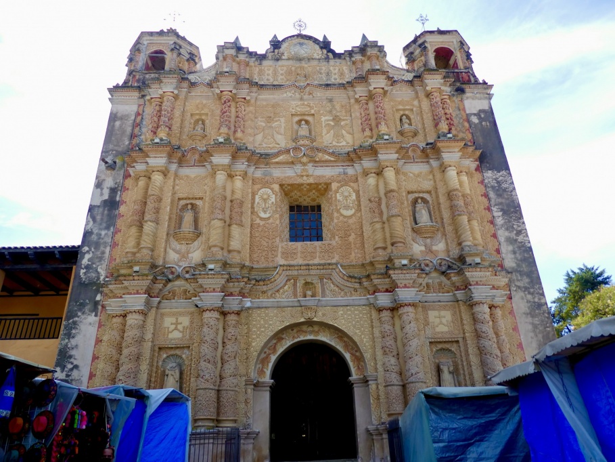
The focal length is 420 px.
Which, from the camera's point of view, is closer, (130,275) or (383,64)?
(130,275)

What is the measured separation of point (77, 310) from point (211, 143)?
6.13 metres

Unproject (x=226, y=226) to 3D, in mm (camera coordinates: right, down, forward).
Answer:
(-2308, -126, 12172)

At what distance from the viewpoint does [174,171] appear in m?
13.2

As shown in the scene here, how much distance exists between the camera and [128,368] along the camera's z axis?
398 inches

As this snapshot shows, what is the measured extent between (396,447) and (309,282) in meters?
4.56

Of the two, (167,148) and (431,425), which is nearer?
(431,425)

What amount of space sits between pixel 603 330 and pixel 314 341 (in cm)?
756

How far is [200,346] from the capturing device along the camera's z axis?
10.5 m

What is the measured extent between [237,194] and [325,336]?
15.9 feet

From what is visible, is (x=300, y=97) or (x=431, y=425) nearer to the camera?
(x=431, y=425)

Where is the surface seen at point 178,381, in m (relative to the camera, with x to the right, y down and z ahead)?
(-3.15, 3.69, 10.40)

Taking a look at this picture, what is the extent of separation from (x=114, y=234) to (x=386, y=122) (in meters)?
9.18

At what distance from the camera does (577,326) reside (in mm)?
21734

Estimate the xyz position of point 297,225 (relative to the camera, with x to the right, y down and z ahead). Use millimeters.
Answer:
(-320, -160, 13398)

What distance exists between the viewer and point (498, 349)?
10.6m

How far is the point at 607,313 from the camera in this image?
2006 cm

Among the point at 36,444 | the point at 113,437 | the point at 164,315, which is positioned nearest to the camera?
the point at 36,444

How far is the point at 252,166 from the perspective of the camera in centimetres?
1334

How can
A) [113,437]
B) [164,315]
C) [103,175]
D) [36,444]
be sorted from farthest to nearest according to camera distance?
1. [103,175]
2. [164,315]
3. [113,437]
4. [36,444]

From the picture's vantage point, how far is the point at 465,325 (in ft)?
36.0

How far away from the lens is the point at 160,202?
41.1 ft

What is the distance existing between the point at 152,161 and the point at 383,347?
8.63 metres
